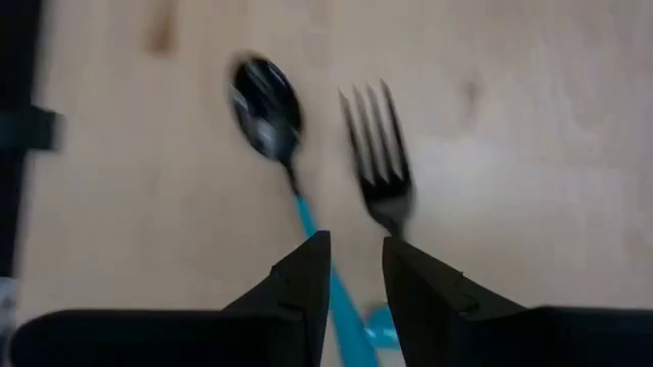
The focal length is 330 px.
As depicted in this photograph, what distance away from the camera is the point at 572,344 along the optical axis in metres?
0.036

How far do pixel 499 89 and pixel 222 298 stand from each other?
17.3 centimetres

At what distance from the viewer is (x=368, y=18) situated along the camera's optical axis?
170mm

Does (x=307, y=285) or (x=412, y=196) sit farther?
(x=412, y=196)

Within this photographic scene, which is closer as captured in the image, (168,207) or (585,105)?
(585,105)

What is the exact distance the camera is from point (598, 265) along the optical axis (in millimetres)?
143

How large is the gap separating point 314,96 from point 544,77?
0.359ft

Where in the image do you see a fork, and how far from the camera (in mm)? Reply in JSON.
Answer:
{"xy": [377, 153], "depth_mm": 164}

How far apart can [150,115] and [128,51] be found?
1.72 inches

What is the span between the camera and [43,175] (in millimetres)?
200

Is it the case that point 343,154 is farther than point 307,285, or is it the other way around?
point 343,154

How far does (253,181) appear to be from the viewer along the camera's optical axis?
0.573ft

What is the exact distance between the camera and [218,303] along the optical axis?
173 millimetres

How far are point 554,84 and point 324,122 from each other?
4.29 inches

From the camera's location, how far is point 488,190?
0.154 m

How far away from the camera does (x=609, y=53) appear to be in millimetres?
148

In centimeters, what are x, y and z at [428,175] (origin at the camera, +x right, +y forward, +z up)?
(4.8, 15.9, 0.4)

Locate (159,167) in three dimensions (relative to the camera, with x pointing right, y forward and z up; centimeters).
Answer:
(-9.5, 18.6, 1.0)
